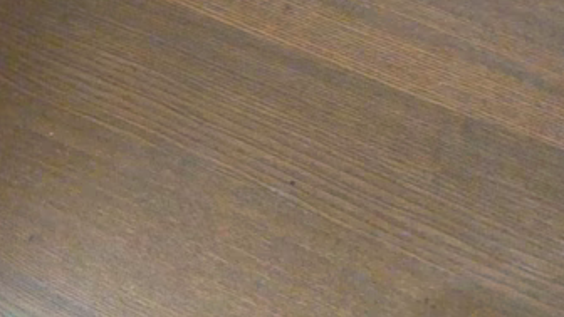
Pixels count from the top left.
The distance between the lens and pixel (x=37, y=121) is 42 cm.
As far as I can tell, pixel (x=165, y=7) is 42 cm from the camera.
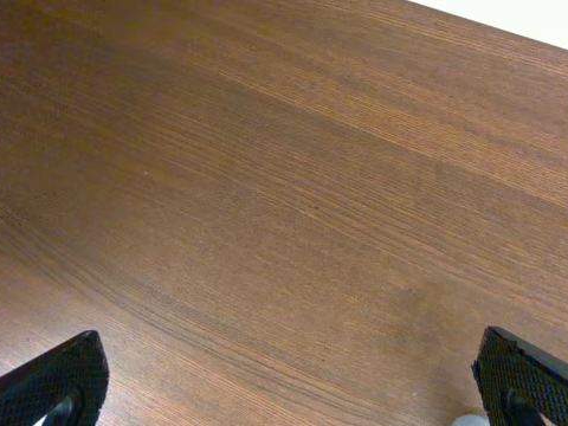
The distance between the lens and pixel (x=260, y=71) is 42 cm.
As far as I can tell, pixel (x=195, y=219) is 41 cm from the camera.
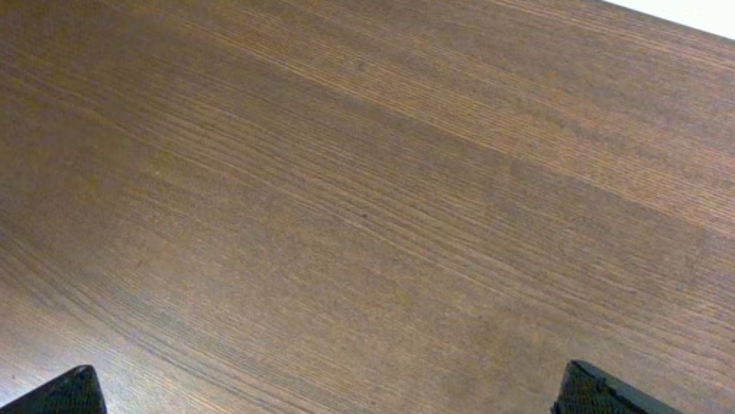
The distance between the lens and pixel (x=576, y=103) is 39 cm.
As far as I can tell, pixel (x=595, y=406) is 8 cm from the camera.
